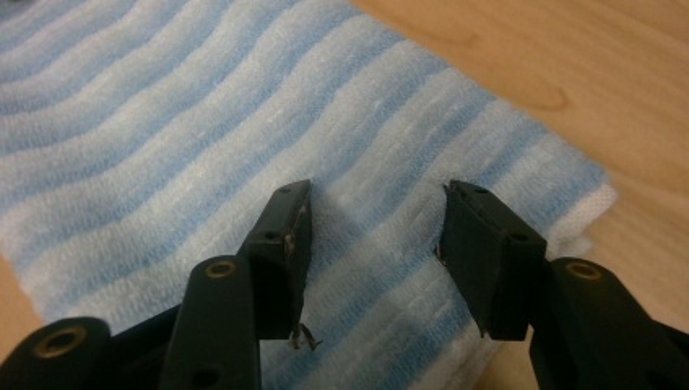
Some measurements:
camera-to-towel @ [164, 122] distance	12 cm.
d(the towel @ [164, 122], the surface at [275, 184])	5 cm.
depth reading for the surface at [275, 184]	11 cm.
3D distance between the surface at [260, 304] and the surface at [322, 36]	10 cm.
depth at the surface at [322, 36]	13 cm.
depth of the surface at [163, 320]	6 cm.
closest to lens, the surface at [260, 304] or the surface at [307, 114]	The surface at [260, 304].
